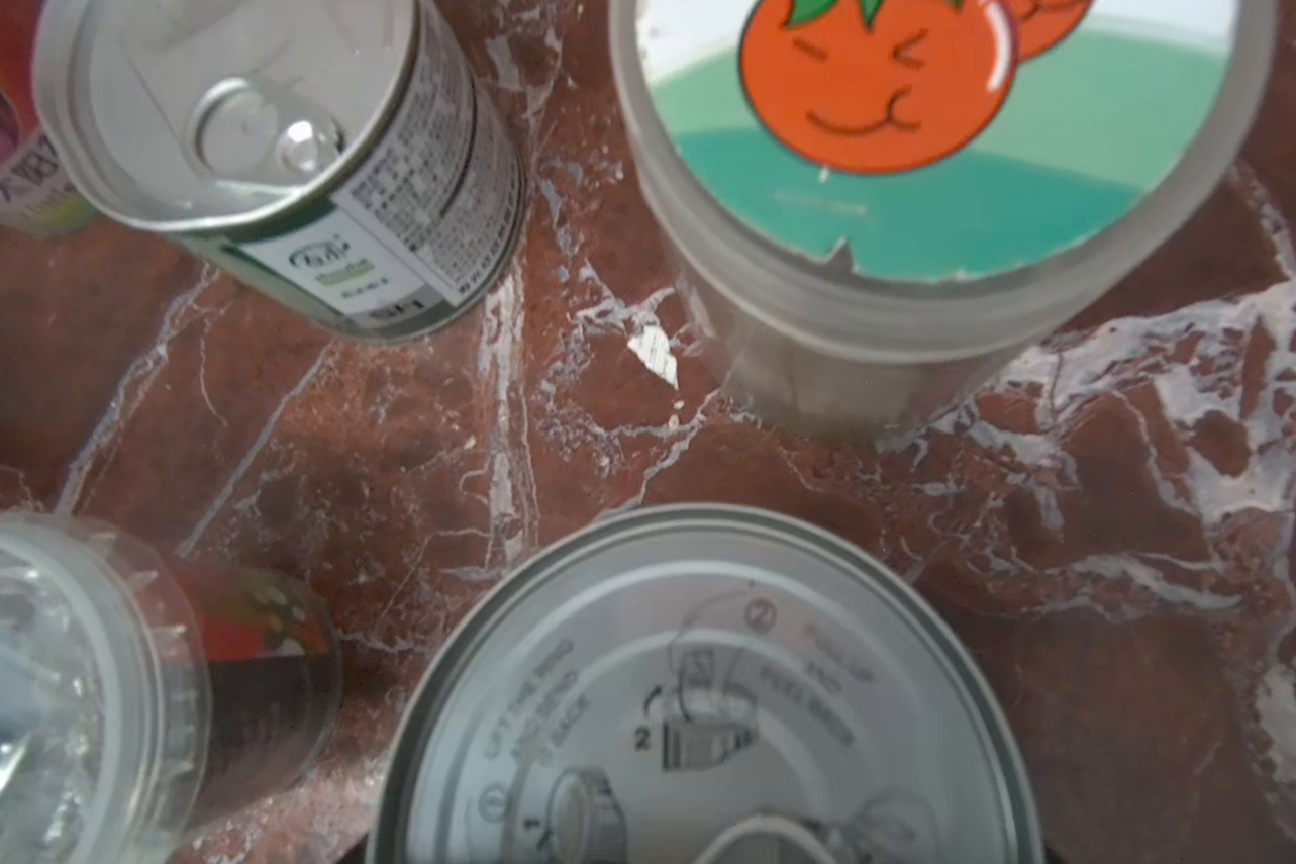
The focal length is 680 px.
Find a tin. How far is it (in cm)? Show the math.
Pixel: (268, 112)
Edges: (96, 204), (443, 19)
Span in pixels = √((443 - 96)² + (204 - 19)²) = 393 px
Physical span ≈ 7.1 cm
Depth = focal length × physical span / span in pixels = 680 × 7.1 / 393 = 12.3 cm
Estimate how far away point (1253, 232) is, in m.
0.164
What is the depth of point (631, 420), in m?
0.173
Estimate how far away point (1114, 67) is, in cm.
8.4
